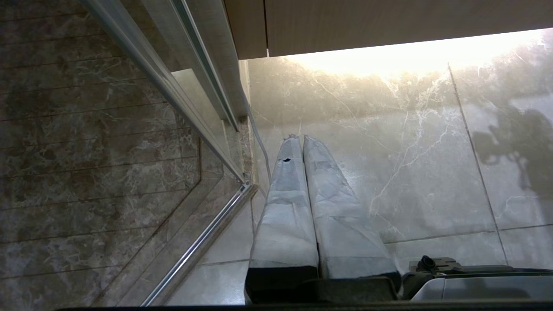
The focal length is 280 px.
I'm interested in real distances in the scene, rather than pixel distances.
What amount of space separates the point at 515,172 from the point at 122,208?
3.059ft

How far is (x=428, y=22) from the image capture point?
486 mm

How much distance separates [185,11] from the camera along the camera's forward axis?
0.299 meters

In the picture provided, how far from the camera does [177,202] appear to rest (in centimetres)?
64.2

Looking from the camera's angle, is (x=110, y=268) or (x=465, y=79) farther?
(x=465, y=79)

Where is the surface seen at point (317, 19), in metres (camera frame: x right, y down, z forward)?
(0.068, -0.236, 0.452)

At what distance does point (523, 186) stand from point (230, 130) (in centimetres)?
70.5

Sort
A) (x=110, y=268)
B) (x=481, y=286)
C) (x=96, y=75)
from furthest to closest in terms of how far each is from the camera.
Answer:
1. (x=96, y=75)
2. (x=110, y=268)
3. (x=481, y=286)

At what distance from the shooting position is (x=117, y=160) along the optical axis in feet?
2.193

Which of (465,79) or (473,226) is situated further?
(465,79)

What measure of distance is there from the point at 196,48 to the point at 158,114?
38.6cm

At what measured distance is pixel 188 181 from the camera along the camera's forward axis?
654 millimetres

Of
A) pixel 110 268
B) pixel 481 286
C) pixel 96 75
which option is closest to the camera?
pixel 481 286

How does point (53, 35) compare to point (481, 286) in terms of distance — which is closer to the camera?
point (481, 286)

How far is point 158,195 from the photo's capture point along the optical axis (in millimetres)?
646

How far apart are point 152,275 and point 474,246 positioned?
719 mm

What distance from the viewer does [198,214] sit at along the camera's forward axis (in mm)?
632

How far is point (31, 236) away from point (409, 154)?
89.8 cm

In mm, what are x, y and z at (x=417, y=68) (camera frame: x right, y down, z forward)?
(380, -256, 741)

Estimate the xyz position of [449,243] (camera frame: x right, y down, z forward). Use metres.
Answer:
(0.396, 0.180, 0.634)

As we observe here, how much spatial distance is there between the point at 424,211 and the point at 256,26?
542 millimetres

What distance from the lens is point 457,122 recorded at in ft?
2.302

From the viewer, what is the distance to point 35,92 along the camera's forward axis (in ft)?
2.350
